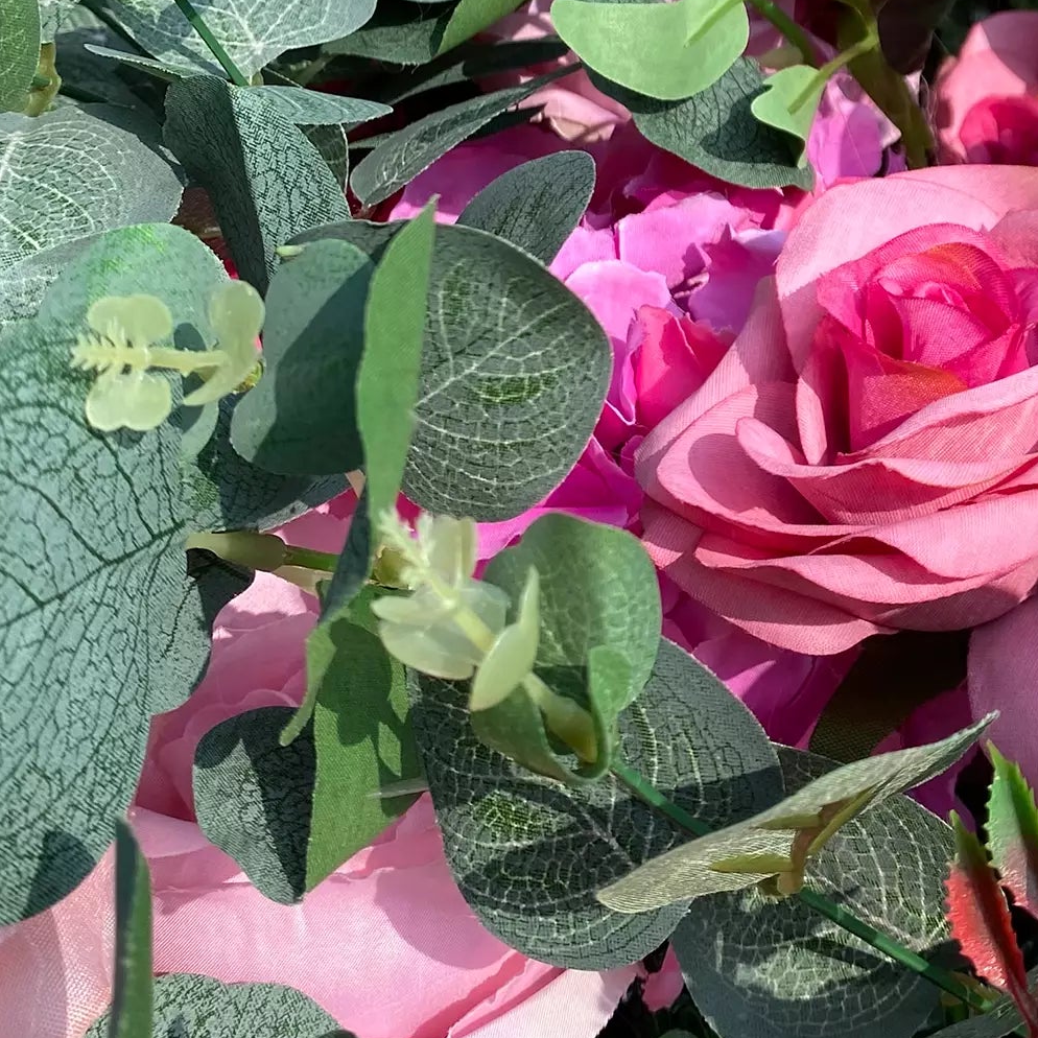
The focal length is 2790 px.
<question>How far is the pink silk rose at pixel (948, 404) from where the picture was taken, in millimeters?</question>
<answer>Around 400 mm.</answer>
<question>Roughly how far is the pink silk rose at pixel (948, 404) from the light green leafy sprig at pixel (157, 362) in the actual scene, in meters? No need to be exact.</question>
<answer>Around 0.11 m.</answer>
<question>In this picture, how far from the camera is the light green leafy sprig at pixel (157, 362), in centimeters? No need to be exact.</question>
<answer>Around 35 cm.</answer>
